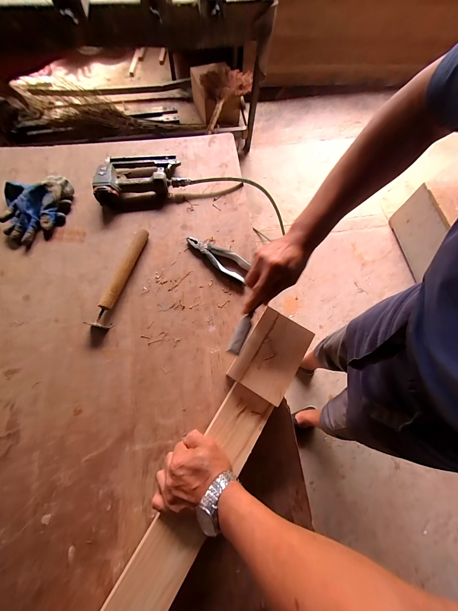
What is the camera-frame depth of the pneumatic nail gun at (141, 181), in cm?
64.9
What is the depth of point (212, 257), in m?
0.570
